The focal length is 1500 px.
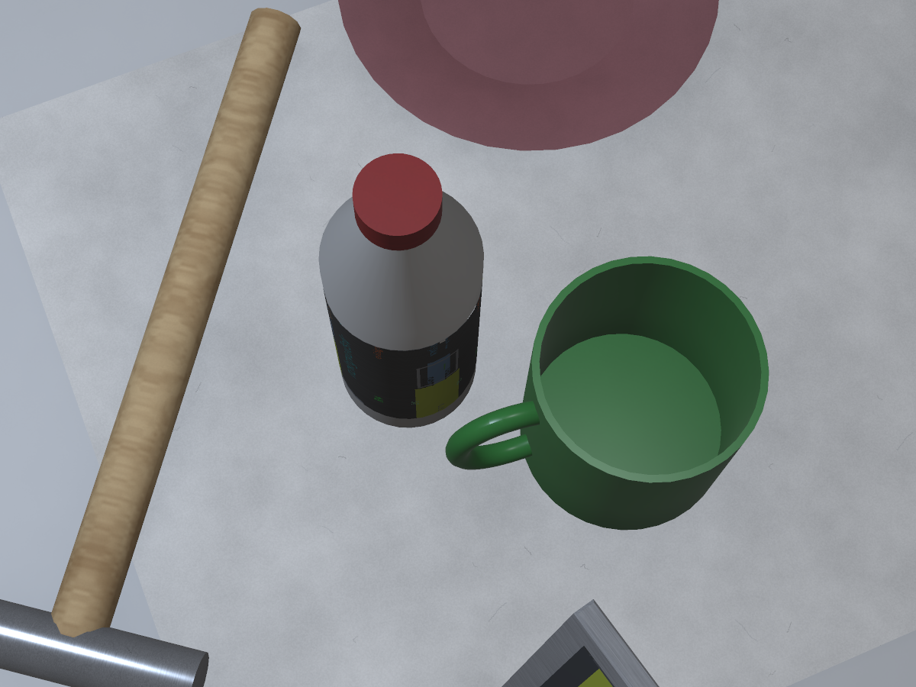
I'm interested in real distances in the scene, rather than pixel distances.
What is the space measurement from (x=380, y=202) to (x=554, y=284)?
7.96 inches

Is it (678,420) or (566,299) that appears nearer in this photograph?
(566,299)

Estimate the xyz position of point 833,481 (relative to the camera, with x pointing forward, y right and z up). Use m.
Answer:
(0.657, 0.165, -0.061)

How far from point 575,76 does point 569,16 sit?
0.033 meters

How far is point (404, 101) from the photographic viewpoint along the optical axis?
0.697 meters

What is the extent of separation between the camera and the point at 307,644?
2.075 ft

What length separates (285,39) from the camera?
0.699 m

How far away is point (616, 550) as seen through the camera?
2.121ft

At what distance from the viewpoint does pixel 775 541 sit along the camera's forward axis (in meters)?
0.649

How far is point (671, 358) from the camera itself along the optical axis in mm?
670

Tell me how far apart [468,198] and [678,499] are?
18.2cm

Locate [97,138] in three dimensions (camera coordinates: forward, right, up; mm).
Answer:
(706, -170, 97)

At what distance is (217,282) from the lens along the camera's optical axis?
0.667 m

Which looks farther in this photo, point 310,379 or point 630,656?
point 310,379

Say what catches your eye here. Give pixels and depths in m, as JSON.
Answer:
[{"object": "mug", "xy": [630, 394], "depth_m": 0.665}]

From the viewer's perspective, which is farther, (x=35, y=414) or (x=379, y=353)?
(x=35, y=414)

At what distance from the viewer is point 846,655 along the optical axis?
63.4 centimetres

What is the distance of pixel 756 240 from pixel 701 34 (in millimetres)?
103
